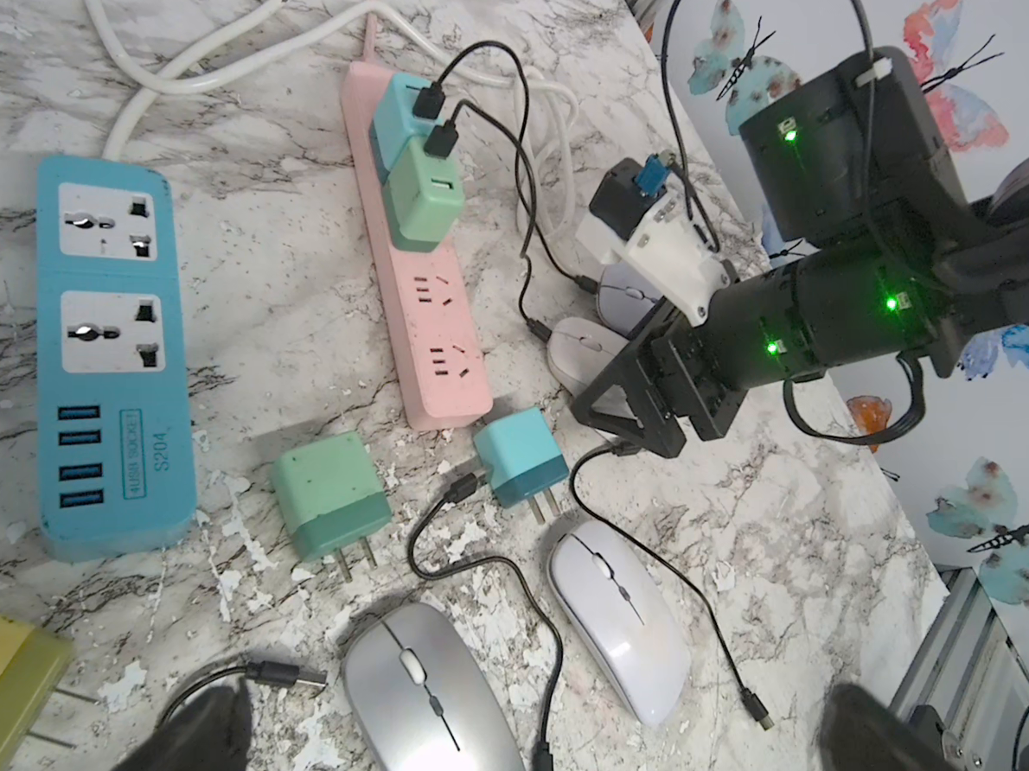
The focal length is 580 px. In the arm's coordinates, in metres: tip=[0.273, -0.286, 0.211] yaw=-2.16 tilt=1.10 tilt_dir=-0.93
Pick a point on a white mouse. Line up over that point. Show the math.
White mouse: at (586, 344)
Where the gripper would land: (260, 729)
Gap right in the image ~ 0.164 m
Gap up in the image ~ 0.219 m
Image right, in the arm's axes = (cos(yaw), sin(yaw)) = (cos(-2.16), sin(-2.16)) = (-0.556, -0.831)
Image up, in the arm's axes = (-sin(yaw), cos(yaw)) = (0.831, -0.556)
Move = gap right * image right + gap up * image up = 0.164 * (-0.556, -0.831) + 0.219 * (0.831, -0.556) = (0.091, -0.258) m
Target = tip + move = (0.273, -0.286) + (0.091, -0.258) = (0.364, -0.544) m
Length of the move = sqrt(0.091**2 + (-0.258)**2) = 0.274 m
Lined up before the move (within 0.02 m)? 0.274 >= 0.02, so no
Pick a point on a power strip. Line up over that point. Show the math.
Power strip: at (113, 405)
Where the gripper would land: (260, 729)
Gap right in the image ~ -0.084 m
Gap up in the image ~ 0.102 m
Image right, in the arm's axes = (cos(yaw), sin(yaw)) = (cos(-2.16), sin(-2.16)) = (-0.556, -0.831)
Image up, in the arm's axes = (-sin(yaw), cos(yaw)) = (0.831, -0.556)
Move = gap right * image right + gap up * image up = -0.084 * (-0.556, -0.831) + 0.102 * (0.831, -0.556) = (0.131, 0.013) m
Target = tip + move = (0.273, -0.286) + (0.131, 0.013) = (0.404, -0.273) m
Length of the move = sqrt(0.131**2 + 0.013**2) = 0.132 m
Lined up before the move (within 0.02 m)? 0.132 >= 0.02, so no
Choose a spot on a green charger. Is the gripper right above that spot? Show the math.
Green charger: at (327, 485)
Where the gripper would land: (260, 729)
Gap right in the image ~ 0.003 m
Gap up in the image ~ 0.090 m
Image right, in the arm's axes = (cos(yaw), sin(yaw)) = (cos(-2.16), sin(-2.16)) = (-0.556, -0.831)
Image up, in the arm's axes = (-sin(yaw), cos(yaw)) = (0.831, -0.556)
Move = gap right * image right + gap up * image up = 0.003 * (-0.556, -0.831) + 0.090 * (0.831, -0.556) = (0.073, -0.053) m
Target = tip + move = (0.273, -0.286) + (0.073, -0.053) = (0.346, -0.339) m
Length of the move = sqrt(0.073**2 + (-0.053)**2) = 0.090 m
Lined up (within 0.02 m)? 0.090 >= 0.02, so no
